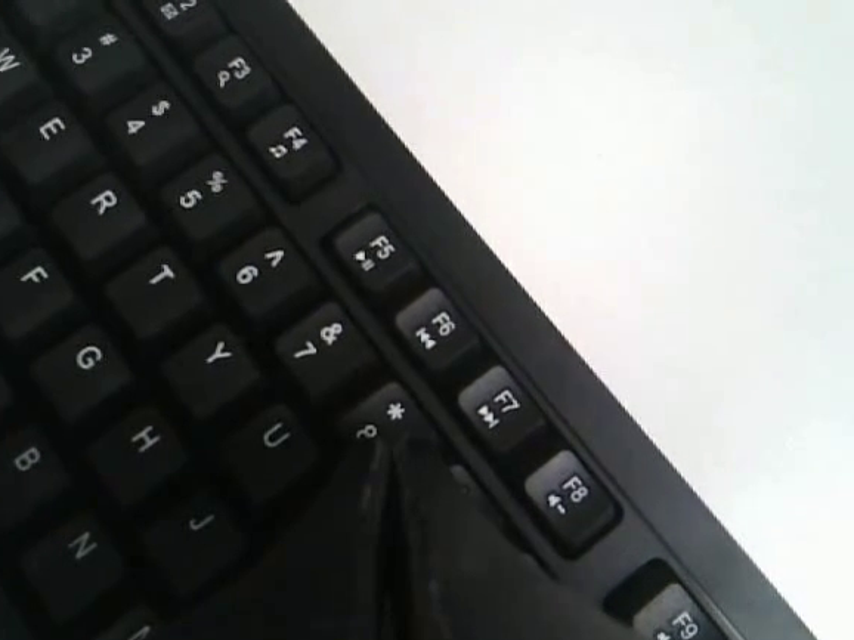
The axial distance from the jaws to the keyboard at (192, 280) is 1.3 in.
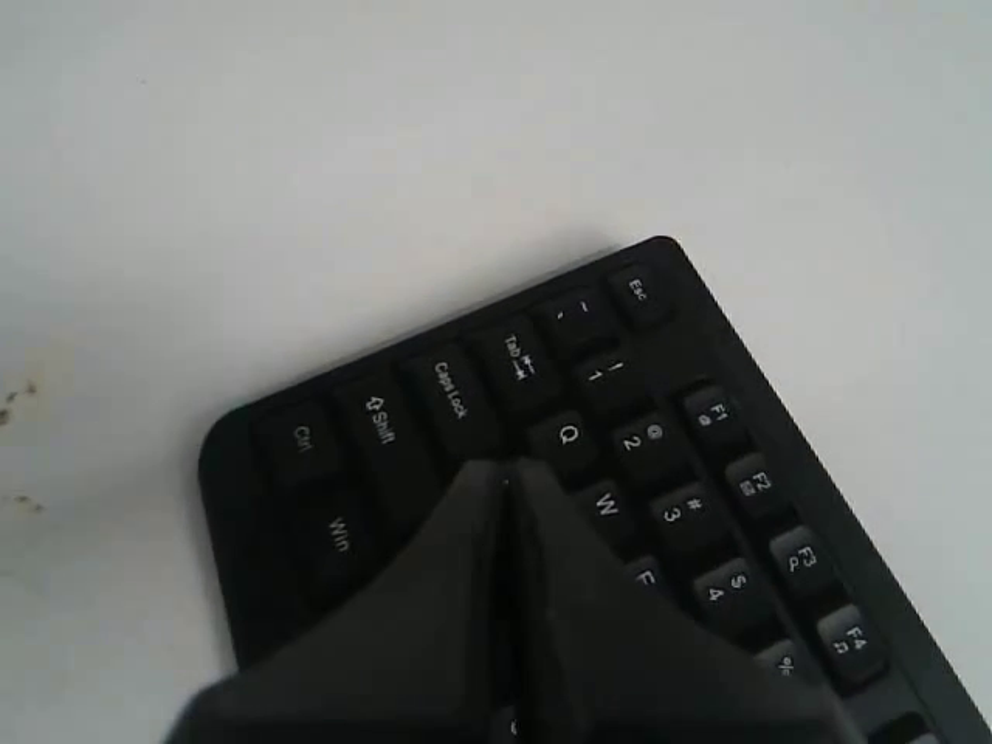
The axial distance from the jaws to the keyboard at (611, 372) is 3.1 in.
